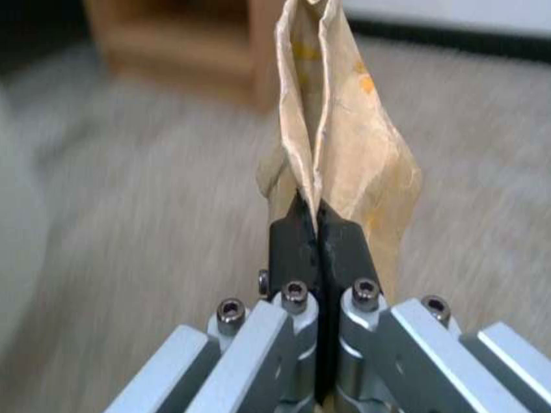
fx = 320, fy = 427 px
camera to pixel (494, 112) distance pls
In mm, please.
566 mm
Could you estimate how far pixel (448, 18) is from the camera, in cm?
71.2 cm
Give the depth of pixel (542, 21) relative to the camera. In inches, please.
25.5 in
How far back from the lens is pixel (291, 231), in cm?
11.9 cm
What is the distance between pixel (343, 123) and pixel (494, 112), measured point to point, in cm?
56.0 cm
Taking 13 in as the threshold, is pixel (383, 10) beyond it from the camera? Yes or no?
yes
